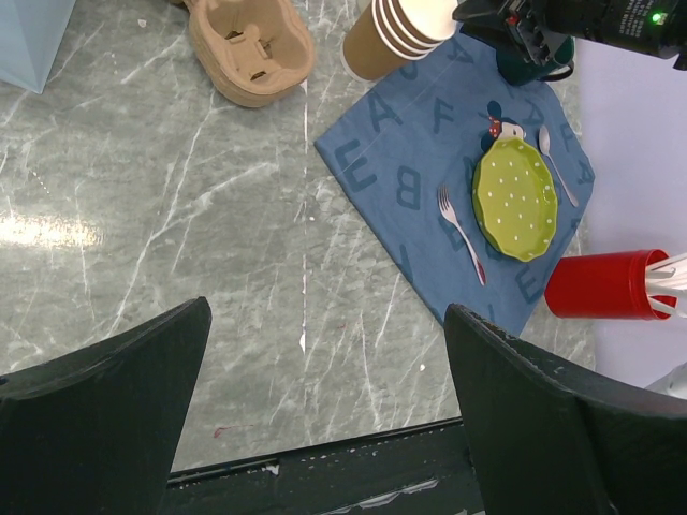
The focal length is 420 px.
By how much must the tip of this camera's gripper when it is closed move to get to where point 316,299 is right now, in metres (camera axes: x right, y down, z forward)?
(-0.024, 0.028, 0.332)

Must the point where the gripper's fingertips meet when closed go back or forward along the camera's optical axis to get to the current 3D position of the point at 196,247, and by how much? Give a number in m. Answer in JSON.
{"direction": "forward", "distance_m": 0.268}

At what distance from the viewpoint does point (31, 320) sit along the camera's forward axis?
34.3 centimetres

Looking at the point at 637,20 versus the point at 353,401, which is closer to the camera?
the point at 637,20

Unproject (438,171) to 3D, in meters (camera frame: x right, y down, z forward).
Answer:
(0.135, -0.125, 0.589)

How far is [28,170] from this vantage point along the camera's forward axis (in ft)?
1.150

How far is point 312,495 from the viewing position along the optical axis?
45.6 cm

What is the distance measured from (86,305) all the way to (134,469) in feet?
1.047

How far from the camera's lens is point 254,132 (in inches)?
18.05

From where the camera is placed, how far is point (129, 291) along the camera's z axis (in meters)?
0.383

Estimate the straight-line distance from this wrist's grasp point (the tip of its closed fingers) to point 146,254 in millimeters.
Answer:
302

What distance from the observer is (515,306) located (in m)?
0.652

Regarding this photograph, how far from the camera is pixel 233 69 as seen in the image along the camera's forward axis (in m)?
0.380

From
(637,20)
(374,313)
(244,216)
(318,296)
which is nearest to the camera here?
(637,20)

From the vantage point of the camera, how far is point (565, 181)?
761 mm

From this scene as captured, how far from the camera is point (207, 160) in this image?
429 mm

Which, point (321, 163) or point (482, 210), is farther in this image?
point (482, 210)

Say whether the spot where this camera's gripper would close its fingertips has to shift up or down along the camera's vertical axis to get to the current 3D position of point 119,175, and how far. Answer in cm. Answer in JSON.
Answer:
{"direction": "up", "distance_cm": 9.6}

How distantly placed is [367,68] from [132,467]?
0.506m

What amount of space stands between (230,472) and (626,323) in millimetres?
737

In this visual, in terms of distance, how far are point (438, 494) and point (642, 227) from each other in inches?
23.41

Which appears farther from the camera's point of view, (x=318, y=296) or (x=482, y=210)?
(x=482, y=210)

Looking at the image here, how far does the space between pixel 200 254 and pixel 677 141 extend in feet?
2.627

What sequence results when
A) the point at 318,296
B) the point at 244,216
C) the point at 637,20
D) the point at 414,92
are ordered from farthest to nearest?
1. the point at 414,92
2. the point at 318,296
3. the point at 244,216
4. the point at 637,20

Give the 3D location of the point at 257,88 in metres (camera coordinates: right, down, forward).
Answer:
(-0.079, -0.160, 0.389)

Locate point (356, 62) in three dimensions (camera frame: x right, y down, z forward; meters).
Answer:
(0.018, -0.242, 0.512)

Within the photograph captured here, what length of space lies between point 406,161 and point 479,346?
0.472 meters
